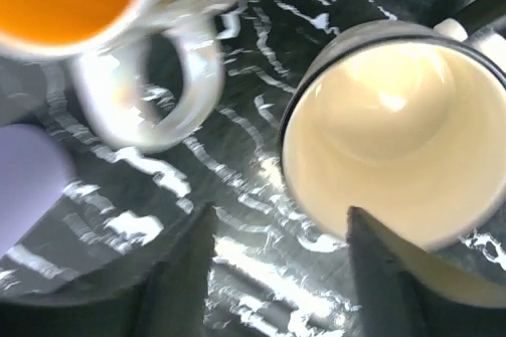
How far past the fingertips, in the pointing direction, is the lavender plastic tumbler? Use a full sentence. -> Depth-wise, along the approach, the lavender plastic tumbler lies in front of the fingers by 67 mm.
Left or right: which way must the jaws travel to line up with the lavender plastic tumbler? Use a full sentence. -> The side of the gripper that the lavender plastic tumbler is on is the left.
